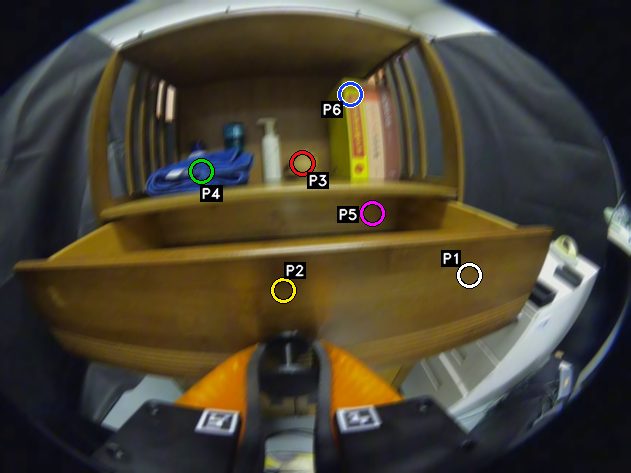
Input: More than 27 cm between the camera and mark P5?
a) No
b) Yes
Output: b) Yes
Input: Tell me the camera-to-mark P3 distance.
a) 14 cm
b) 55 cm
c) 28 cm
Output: b) 55 cm
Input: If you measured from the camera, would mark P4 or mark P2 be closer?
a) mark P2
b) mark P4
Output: a) mark P2
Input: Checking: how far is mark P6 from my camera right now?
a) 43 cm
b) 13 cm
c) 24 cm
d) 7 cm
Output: a) 43 cm
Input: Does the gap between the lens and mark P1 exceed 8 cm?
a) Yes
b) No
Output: a) Yes
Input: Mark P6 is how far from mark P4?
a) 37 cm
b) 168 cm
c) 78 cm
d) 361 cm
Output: a) 37 cm
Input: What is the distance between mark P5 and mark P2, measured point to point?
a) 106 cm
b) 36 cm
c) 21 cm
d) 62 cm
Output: b) 36 cm
